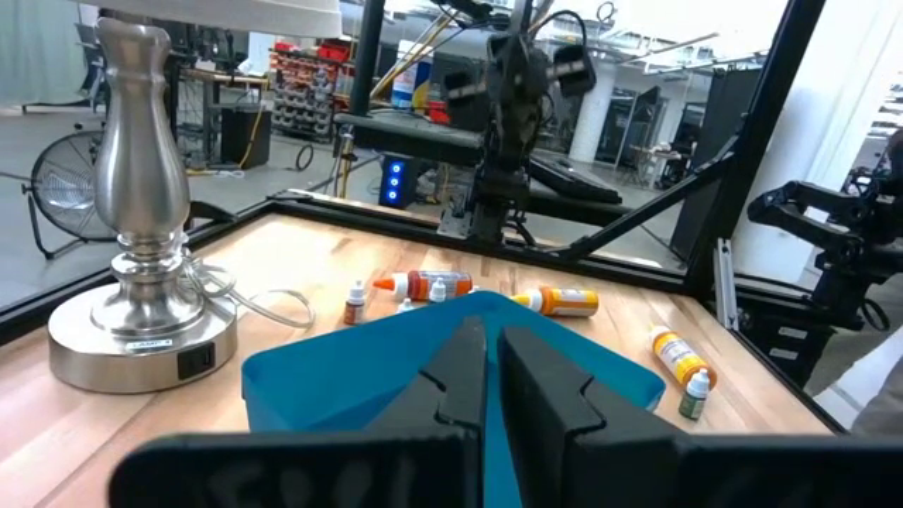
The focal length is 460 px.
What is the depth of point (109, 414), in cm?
34.3
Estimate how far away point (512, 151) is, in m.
0.69
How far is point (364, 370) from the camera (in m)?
0.36
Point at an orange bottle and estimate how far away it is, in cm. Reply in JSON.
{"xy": [409, 284], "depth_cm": 59.7}
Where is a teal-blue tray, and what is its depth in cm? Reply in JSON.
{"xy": [320, 383], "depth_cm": 33.4}
